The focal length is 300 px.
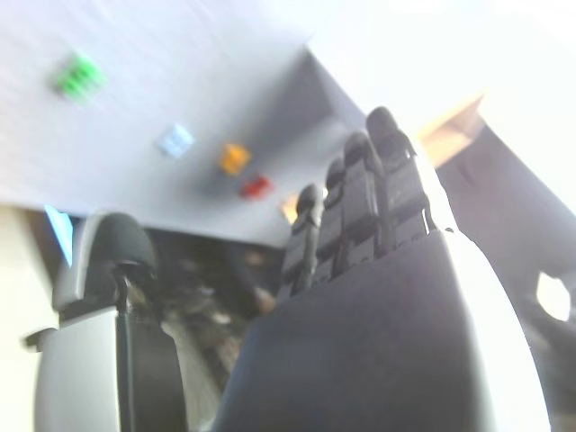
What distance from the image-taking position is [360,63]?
12.93 inches

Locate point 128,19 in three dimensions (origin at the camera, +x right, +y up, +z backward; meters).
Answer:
(-0.139, 0.163, -0.225)

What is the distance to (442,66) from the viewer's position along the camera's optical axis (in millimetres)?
304

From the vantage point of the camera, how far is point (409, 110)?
0.31 metres

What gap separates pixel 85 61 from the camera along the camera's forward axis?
233 millimetres

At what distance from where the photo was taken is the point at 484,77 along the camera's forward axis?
0.967 feet

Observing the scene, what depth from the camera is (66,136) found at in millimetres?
277

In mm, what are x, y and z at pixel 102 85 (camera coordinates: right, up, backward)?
(-181, 128, -257)

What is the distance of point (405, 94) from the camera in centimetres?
31.0

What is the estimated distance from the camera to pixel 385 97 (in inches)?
12.43

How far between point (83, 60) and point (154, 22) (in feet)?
0.21

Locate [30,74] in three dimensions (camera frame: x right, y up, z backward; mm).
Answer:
(-213, 119, -219)

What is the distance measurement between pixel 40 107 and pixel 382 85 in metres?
0.32

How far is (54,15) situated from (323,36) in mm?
255

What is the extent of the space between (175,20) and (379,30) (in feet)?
0.69

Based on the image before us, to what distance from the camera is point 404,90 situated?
31.1 centimetres
